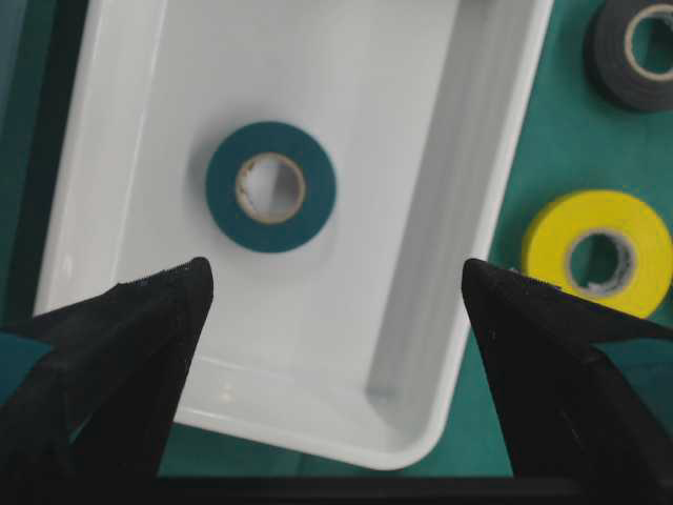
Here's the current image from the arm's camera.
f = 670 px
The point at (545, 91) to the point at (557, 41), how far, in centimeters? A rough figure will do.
3 cm or so.
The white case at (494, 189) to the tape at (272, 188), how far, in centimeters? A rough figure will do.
12 cm or so.
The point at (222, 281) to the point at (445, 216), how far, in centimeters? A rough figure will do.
13 cm or so.
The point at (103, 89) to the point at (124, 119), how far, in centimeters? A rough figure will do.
2 cm or so.
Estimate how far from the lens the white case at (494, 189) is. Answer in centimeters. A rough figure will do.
It's roughly 34 cm from the lens.
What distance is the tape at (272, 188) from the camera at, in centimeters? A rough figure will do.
About 37 cm from the camera.
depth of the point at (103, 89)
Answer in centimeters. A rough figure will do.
Maybe 34 cm.
